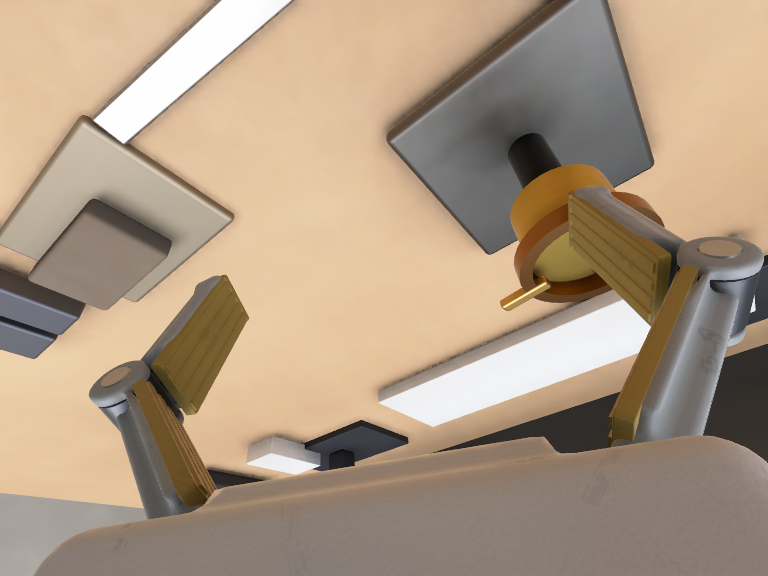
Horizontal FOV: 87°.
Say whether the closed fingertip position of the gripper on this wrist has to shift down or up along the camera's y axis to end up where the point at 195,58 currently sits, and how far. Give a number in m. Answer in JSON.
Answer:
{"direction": "up", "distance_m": 0.115}

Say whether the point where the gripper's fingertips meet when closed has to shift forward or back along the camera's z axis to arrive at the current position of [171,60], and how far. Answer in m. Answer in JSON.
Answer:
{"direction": "forward", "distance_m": 0.050}

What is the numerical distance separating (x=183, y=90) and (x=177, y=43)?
25 millimetres

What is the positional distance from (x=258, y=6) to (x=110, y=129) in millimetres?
122

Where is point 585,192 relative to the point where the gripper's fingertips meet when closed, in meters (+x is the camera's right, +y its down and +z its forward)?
(0.070, -0.023, -0.024)

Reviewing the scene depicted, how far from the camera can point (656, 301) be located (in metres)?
0.113

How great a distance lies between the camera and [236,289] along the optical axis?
0.381 metres

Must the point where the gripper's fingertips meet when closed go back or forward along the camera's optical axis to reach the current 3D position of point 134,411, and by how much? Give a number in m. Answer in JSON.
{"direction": "back", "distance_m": 0.063}

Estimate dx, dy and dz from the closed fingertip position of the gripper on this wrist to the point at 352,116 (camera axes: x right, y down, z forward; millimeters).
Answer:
(-25, -100, 90)

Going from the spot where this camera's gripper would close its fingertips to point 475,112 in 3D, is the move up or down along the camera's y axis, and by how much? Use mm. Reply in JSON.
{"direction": "up", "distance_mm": 97}

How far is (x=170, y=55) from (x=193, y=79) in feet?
0.049

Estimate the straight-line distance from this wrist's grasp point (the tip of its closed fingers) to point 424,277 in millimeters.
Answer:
223

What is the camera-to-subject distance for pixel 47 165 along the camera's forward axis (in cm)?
26.3

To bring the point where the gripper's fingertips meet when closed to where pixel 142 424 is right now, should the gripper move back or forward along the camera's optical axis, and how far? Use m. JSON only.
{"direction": "back", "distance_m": 0.069}

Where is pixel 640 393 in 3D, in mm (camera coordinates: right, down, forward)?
(47, 19, 74)

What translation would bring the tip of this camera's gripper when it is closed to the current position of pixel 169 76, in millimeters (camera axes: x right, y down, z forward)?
(-126, -108, 56)

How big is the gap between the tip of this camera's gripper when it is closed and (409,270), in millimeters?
211

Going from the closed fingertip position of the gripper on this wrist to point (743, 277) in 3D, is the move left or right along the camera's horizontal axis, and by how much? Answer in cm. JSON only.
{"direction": "right", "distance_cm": 8.1}

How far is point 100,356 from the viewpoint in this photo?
448mm

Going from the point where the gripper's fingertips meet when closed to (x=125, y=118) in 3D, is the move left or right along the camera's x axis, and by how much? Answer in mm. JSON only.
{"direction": "left", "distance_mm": 161}
